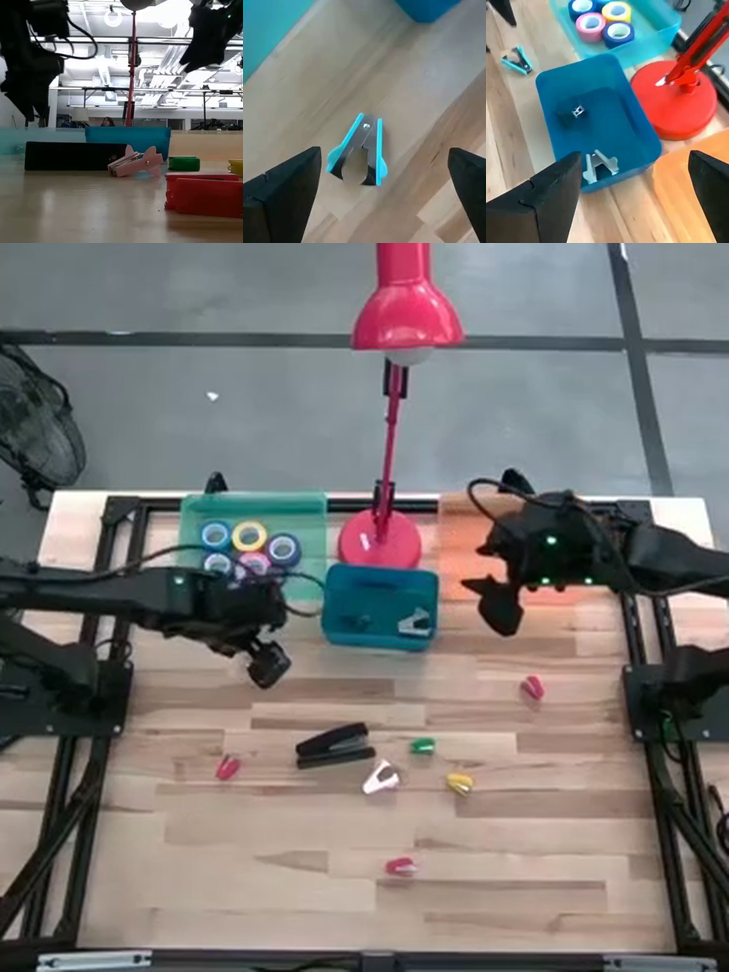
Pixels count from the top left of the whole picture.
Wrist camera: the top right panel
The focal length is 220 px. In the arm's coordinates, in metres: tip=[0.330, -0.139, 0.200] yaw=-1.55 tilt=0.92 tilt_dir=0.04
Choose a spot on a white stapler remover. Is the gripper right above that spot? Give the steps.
White stapler remover: pixel (612, 164)
Spot straight below the gripper: (632, 220)
Gap right in the image ~ -0.027 m
Gap up in the image ~ 0.066 m
Image right, in the arm's axes = (cos(yaw), sin(yaw)) = (cos(-1.55), sin(-1.55)) = (0.021, -1.000)
Image up, in the arm's axes = (-sin(yaw), cos(yaw)) = (1.000, 0.021)
Move = gap right * image right + gap up * image up = -0.027 * (0.021, -1.000) + 0.066 * (1.000, 0.021) = (0.065, 0.028) m
Target = tip + move = (0.330, -0.139) + (0.065, 0.028) = (0.395, -0.111) m
Distance to move = sqrt(0.065**2 + 0.028**2) = 0.071 m
Lined up (within 0.02 m)? 0.071 >= 0.02, so no
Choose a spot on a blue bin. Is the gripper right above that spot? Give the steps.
Blue bin: pixel (600, 115)
Spot straight below the gripper: (632, 220)
Gap right in the image ~ -0.049 m
Gap up in the image ~ 0.159 m
Image right, in the arm's axes = (cos(yaw), sin(yaw)) = (cos(-1.55), sin(-1.55)) = (0.021, -1.000)
Image up, in the arm's axes = (-sin(yaw), cos(yaw)) = (1.000, 0.021)
Move = gap right * image right + gap up * image up = -0.049 * (0.021, -1.000) + 0.159 * (1.000, 0.021) = (0.158, 0.052) m
Target = tip + move = (0.330, -0.139) + (0.158, 0.052) = (0.488, -0.087) m
Distance to move = sqrt(0.158**2 + 0.052**2) = 0.166 m
Lined up (within 0.02 m)? 0.166 >= 0.02, so no
